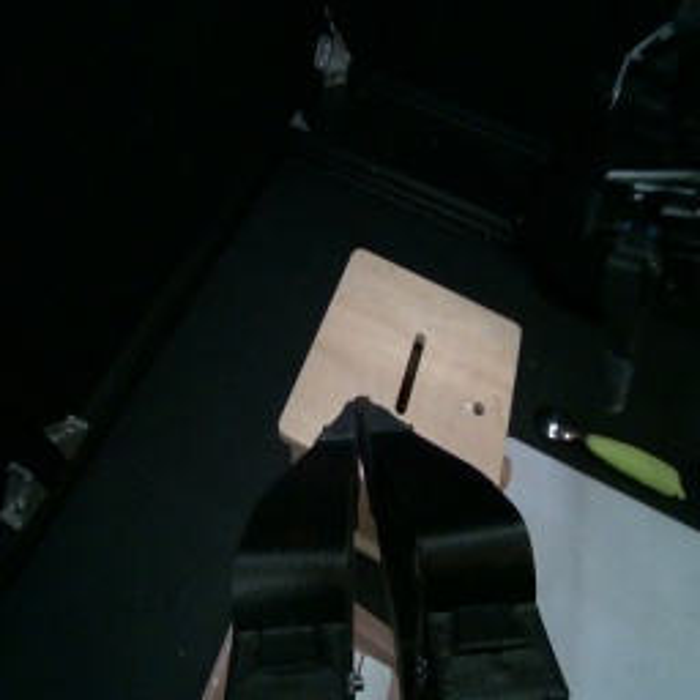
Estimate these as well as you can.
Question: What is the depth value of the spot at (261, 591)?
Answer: 2.7 in

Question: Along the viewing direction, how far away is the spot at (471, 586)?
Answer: 2.8 in

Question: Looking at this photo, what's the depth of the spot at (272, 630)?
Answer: 2.8 in

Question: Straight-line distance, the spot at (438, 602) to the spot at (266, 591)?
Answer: 1.1 in

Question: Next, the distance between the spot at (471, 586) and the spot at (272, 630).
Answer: 1.3 in

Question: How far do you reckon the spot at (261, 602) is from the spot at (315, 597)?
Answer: 0.4 in

